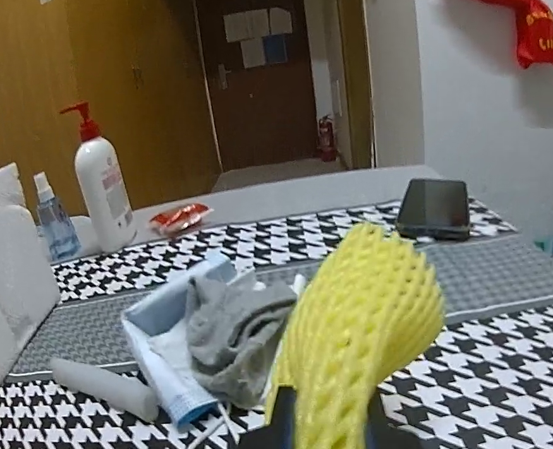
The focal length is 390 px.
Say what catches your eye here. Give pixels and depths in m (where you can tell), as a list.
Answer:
- small spray bottle (52, 228): 0.501 m
- pump bottle (104, 184): 0.456 m
- yellow foam net (359, 342)
- phone (436, 208): 0.404 m
- grey foam tube (106, 386): 0.220 m

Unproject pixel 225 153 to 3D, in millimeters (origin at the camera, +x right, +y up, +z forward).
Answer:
(-542, 751, 4018)

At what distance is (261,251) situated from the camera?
1.297 feet

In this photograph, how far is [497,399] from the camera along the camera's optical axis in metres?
0.17

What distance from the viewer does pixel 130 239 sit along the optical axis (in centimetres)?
49.9

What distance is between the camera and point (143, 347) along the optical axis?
22.3 centimetres

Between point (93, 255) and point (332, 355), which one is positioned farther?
point (93, 255)

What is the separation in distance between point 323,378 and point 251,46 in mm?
3971

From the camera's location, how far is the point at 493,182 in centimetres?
135.4

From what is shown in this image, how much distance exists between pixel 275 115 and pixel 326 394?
3944 millimetres

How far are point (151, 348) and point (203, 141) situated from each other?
3.41 m

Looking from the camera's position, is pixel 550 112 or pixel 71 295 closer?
pixel 71 295

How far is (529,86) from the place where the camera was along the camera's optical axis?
3.929 ft

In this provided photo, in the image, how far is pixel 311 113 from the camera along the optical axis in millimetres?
3854

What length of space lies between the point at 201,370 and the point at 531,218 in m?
1.63

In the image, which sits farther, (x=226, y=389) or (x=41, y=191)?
(x=41, y=191)

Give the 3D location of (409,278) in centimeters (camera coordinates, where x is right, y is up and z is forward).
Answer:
(4.9, -1.9, 13.6)

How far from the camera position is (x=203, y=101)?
3639mm
